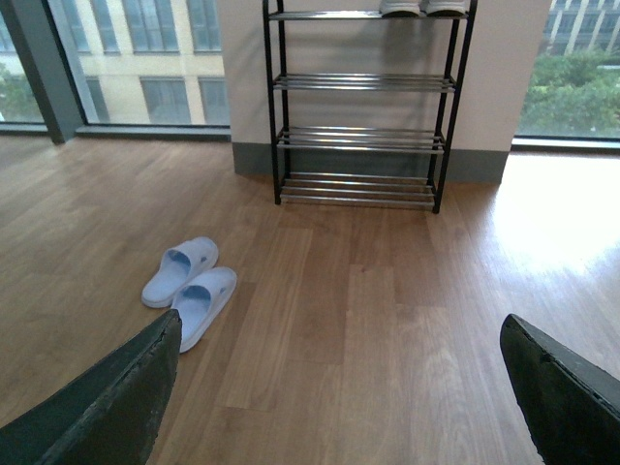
The distance from the rack at <358, 82> to the slides at <181, 270> is 72.9 centimetres.
The distance from point <487, 313> to point <584, 218> is 62.3 centimetres.
The distance from point <578, 242> to point <464, 208> is 31.7 centimetres.
The distance from point <88, 188> to point <572, 203> is 160.2 centimetres.
Looking through the camera, the slides at <181, 270> is about 89.4 centimetres away.
Taking point <277, 314> as the reference, point <572, 203> is farther away by 42.8 centimetres.
Point <487, 313> lies at roughly 81.0 centimetres from the camera.
Along the camera's viewing axis, point <584, 218> is 116.6 centimetres out.
